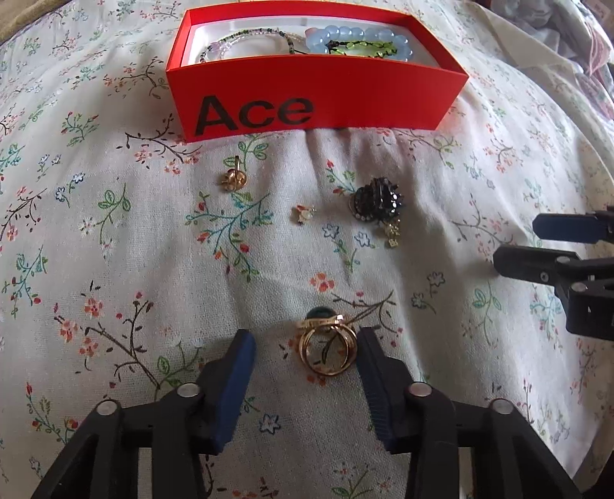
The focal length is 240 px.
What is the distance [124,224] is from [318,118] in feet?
0.426

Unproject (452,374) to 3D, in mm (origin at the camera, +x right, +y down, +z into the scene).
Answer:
(73, 58, 121)

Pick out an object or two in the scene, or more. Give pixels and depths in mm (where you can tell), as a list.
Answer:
- dark jewelled brooch (378, 202): 148 mm
- blue bead bracelet (357, 38)
- small charm (303, 213): 147 mm
- green stone (320, 312): 129 mm
- gold ring (233, 178)

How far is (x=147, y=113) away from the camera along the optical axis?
0.153 m

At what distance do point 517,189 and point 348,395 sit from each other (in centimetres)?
20.8

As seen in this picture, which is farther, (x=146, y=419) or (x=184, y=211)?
(x=184, y=211)

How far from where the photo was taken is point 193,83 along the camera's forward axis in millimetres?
116

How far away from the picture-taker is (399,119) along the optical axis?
172 millimetres

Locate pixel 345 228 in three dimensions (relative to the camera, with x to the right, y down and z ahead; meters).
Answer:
(0.020, -0.016, 0.150)

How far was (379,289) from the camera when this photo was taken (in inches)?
5.47

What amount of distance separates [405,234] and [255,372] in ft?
0.350

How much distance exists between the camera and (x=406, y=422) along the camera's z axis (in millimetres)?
67

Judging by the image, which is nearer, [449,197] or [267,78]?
[267,78]

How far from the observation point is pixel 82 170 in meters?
0.128

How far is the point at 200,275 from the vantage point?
0.418 feet

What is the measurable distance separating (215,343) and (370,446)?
8.4 cm

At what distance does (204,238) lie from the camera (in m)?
0.134

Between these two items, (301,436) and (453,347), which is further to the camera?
(453,347)
